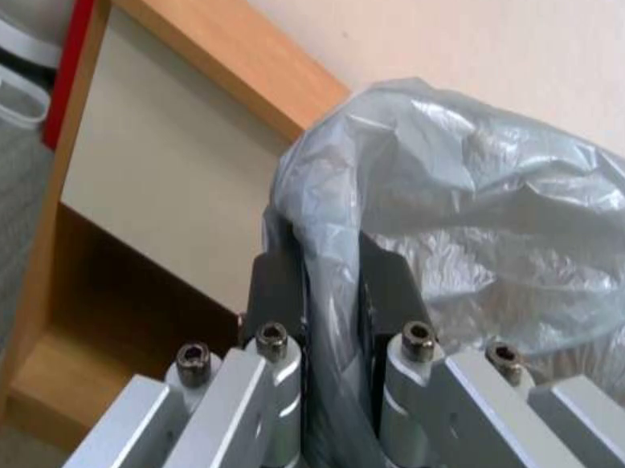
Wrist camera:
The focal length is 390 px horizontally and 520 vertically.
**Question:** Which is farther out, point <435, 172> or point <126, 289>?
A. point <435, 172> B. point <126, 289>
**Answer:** B

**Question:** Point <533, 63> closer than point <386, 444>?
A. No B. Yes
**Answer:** A

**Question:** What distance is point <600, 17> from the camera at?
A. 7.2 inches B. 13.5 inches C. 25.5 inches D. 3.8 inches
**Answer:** C

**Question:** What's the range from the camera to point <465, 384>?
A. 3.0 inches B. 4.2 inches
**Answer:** A

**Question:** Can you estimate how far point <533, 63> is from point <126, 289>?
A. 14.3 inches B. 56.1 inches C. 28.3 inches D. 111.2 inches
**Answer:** C

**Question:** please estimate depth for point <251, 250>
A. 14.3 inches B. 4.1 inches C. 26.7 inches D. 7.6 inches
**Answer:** A

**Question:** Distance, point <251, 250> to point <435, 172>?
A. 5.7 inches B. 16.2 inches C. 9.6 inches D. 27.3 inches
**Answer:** C

